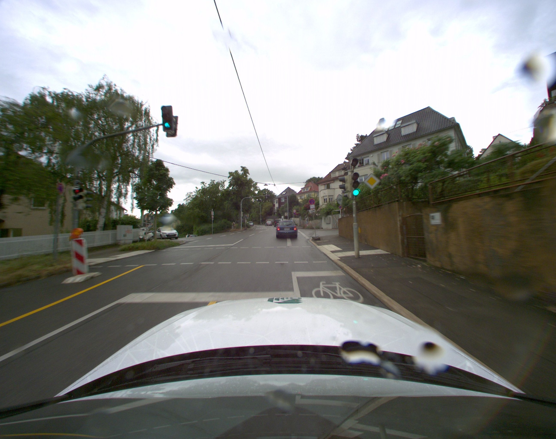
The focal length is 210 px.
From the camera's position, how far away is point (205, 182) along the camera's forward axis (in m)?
47.0

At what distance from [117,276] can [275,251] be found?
586 cm

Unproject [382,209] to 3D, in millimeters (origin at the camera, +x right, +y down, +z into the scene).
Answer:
(4077, -343, 8413)

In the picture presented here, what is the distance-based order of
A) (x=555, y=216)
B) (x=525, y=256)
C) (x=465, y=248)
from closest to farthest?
(x=555, y=216), (x=525, y=256), (x=465, y=248)

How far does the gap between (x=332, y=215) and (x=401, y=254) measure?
2281 centimetres

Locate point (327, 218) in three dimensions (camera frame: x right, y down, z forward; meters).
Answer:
(6.60, 0.04, 30.09)

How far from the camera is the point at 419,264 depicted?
234 inches

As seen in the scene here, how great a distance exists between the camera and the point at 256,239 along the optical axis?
51.8ft

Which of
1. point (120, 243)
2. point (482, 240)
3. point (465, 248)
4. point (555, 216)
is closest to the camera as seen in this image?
point (555, 216)

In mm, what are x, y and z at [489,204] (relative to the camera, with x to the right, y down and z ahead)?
(4075, -276, 4090)

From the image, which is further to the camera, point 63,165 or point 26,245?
point 63,165

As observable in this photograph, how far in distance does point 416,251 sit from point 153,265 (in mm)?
9319

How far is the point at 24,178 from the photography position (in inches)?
232

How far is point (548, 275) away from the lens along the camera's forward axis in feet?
10.6

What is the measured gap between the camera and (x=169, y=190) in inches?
562

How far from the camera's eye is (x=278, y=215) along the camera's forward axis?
2920 inches

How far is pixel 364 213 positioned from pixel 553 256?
7.28 meters

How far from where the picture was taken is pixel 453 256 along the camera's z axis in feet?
16.5

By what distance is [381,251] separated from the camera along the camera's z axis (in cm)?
819

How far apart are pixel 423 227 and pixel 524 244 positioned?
2.52 metres

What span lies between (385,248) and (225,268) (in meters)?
6.26

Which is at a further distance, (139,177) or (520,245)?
(139,177)

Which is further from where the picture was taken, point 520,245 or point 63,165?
point 63,165
